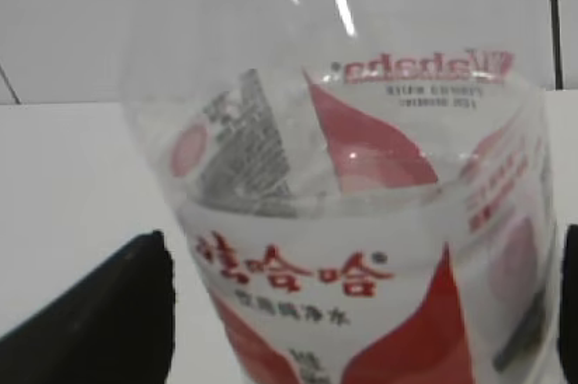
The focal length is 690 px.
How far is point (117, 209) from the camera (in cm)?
38.9
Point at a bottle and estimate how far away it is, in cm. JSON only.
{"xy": [348, 31], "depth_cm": 41.1}
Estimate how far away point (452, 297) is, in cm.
9.9
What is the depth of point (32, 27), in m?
0.48
